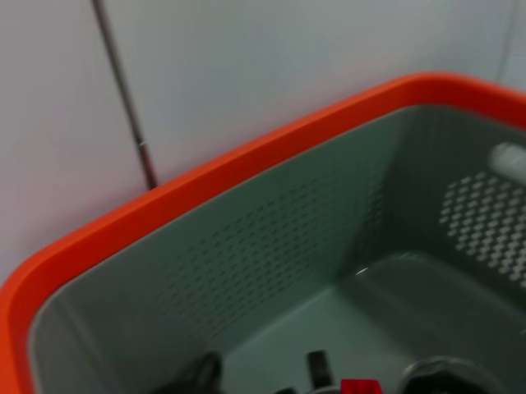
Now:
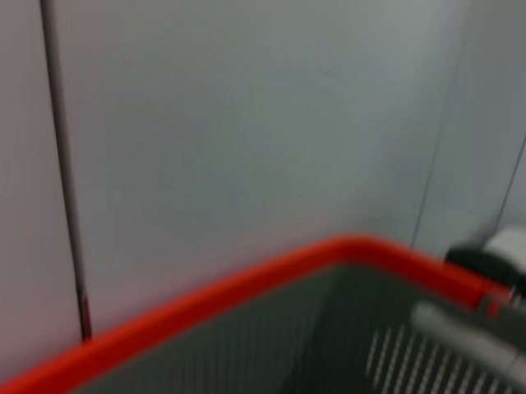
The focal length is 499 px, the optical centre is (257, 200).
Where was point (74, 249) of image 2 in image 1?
[126, 93]
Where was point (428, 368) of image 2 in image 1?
[509, 214]
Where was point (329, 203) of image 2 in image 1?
[400, 42]
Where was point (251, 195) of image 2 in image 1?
[309, 32]
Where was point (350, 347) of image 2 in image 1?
[423, 198]
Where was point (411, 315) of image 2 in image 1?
[491, 159]
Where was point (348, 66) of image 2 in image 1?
out of view
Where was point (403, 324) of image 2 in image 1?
[482, 169]
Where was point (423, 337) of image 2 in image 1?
[505, 181]
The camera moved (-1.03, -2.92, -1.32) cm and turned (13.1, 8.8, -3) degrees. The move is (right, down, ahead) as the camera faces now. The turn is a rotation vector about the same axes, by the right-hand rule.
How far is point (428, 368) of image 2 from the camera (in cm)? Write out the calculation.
Match in image 1: (509, 214)
Lens distortion: small
Corrected for the turn = (509, 214) rotated by (-13.1, -8.8, 3) degrees = (422, 338)
Shift in y = 338 - 368 = -30 px
Pixels from centre = 338 - 200 = 138 px
Depth = (focal length × move down - pixels from centre × move ahead) / shift = (499 × (-2.92) - 138 × (-1.32)) / (-30) = (-1457.08 - (-182.16)) / (-30) = -1274.92 / (-30) = 42.5 cm
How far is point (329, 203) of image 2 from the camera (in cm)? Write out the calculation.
Match in image 1: (400, 42)
Lens distortion: small
Corrected for the turn = (400, 42) rotated by (-13.1, -8.8, 3) degrees = (320, 169)
Shift in y = 169 - 203 = -34 px
Pixels from centre = 169 - 200 = -31 px
Depth = (focal length × move down - pixels from centre × move ahead) / shift = (499 × (-2.92) - (-31) × (-1.32)) / (-34) = (-1457.08 - 40.92) / (-34) = -1498 / (-34) = 44.1 cm
